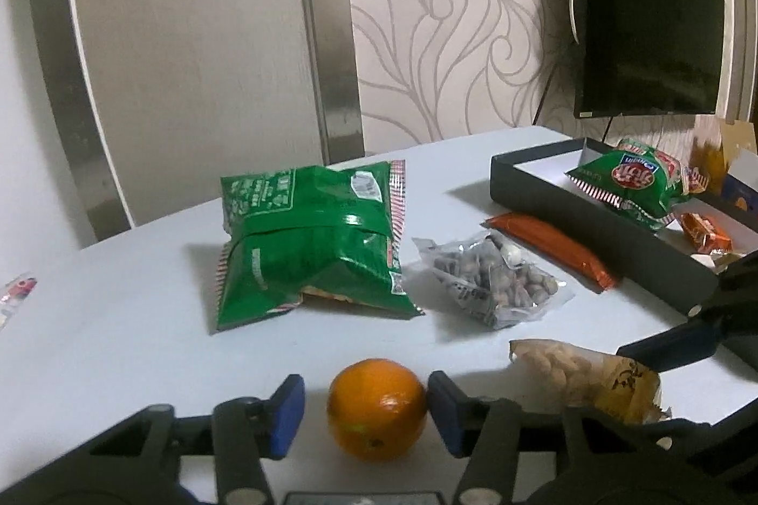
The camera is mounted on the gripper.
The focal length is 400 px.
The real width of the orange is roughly 36 mm.
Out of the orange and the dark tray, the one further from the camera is the dark tray.
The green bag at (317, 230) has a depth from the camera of 218 mm.
